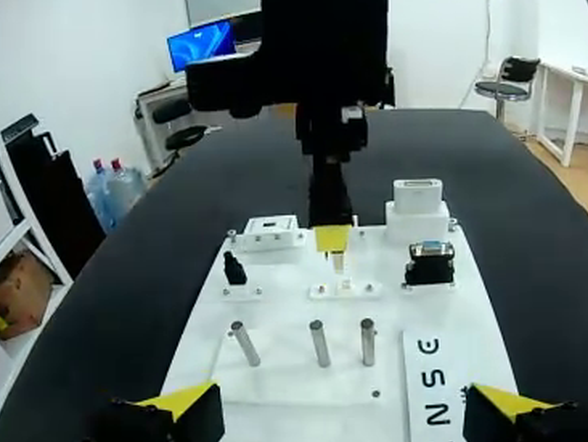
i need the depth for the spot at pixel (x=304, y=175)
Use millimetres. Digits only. 497
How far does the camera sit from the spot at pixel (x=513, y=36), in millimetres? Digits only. 2189
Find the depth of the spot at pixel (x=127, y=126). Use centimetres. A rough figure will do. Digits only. 243
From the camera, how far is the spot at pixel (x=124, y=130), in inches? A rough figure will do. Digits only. 94
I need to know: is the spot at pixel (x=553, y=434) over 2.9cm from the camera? Yes
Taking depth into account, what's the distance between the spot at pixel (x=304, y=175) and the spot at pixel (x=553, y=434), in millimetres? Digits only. 466
